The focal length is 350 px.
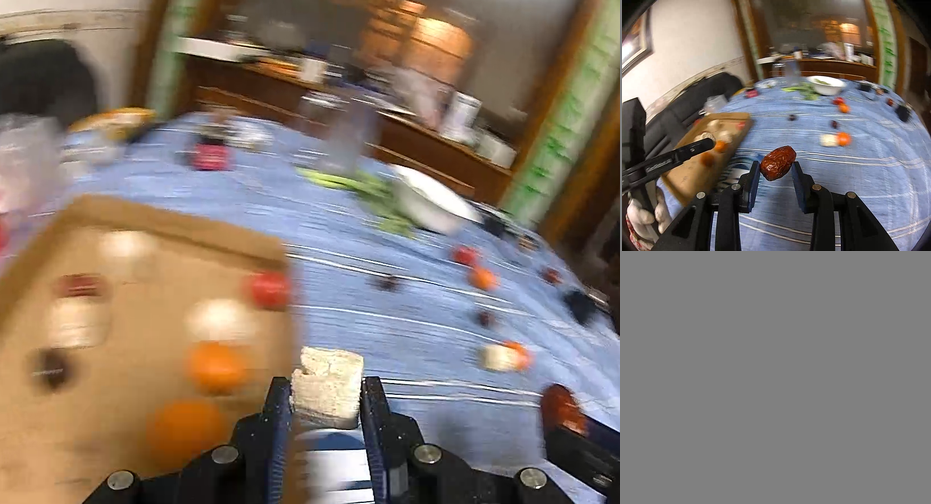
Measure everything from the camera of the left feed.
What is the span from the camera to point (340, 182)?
0.540 m

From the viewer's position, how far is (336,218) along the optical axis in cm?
45.6

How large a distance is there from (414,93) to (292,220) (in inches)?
33.16

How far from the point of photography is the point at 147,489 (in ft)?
0.210

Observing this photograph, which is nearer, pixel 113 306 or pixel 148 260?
pixel 113 306

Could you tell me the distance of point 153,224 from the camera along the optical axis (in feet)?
0.908

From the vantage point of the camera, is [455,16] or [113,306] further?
[455,16]

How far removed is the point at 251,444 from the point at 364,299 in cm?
26.3

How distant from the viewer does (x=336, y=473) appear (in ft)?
0.592

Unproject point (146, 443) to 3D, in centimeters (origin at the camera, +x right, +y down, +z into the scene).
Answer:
(-9.1, 10.1, 15.4)

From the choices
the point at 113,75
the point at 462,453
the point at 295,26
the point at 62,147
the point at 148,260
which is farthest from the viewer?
the point at 113,75

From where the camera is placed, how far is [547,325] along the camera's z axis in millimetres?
418

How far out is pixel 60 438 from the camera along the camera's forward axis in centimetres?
13.3

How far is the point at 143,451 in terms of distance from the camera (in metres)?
0.150

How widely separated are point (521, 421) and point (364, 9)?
4.342 feet

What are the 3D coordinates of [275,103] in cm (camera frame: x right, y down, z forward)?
(-11.6, -49.4, 108.9)

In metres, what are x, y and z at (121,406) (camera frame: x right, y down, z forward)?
(-0.111, 0.085, 0.166)

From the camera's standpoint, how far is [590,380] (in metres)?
0.343

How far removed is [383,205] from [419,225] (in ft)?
0.218

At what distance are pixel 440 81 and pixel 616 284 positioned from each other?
287.8cm

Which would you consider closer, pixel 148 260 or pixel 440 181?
pixel 148 260

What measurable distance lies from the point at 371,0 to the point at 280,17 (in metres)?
0.349

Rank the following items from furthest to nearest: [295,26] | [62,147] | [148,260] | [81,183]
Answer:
[295,26] → [62,147] → [81,183] → [148,260]
